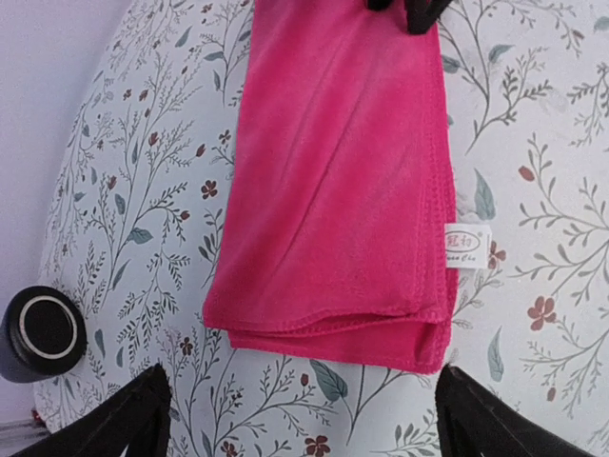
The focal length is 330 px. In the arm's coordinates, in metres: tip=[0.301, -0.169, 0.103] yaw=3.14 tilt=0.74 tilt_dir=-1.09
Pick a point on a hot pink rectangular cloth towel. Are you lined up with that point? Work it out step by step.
Hot pink rectangular cloth towel: at (333, 273)
Going straight down, the gripper lands at: (365, 342)
Gap right in the image ≈ -0.015 m
Gap up in the image ≈ 0.041 m
Image right, in the arm's axes = (cos(yaw), sin(yaw)) = (cos(3.14), sin(3.14)) = (-1.000, 0.002)
Image up, in the arm's axes = (-sin(yaw), cos(yaw)) = (-0.002, -1.000)
Move = gap right · image right + gap up · image up = -0.015 · (-1.000, 0.002) + 0.041 · (-0.002, -1.000) = (0.015, -0.041) m
Target = tip + move = (0.301, -0.169) + (0.015, -0.041) = (0.316, -0.210) m
Distance to move = √(0.015² + (-0.041)²) = 0.044 m
Lined up (within 0.02 m)? 0.044 ≥ 0.02, so no
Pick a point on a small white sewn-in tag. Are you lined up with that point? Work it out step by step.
Small white sewn-in tag: at (468, 240)
Going straight down, the gripper lands at: (365, 342)
Gap right in the image ≈ 0.061 m
Gap up in the image ≈ 0.055 m
Image right, in the arm's axes = (cos(yaw), sin(yaw)) = (cos(3.14), sin(3.14)) = (-1.000, 0.002)
Image up, in the arm's axes = (-sin(yaw), cos(yaw)) = (-0.002, -1.000)
Move = gap right · image right + gap up · image up = 0.061 · (-1.000, 0.002) + 0.055 · (-0.002, -1.000) = (-0.061, -0.055) m
Target = tip + move = (0.301, -0.169) + (-0.061, -0.055) = (0.240, -0.224) m
Distance to move = √((-0.061)² + (-0.055)²) = 0.082 m
Lined up (within 0.02 m)? 0.082 ≥ 0.02, so no
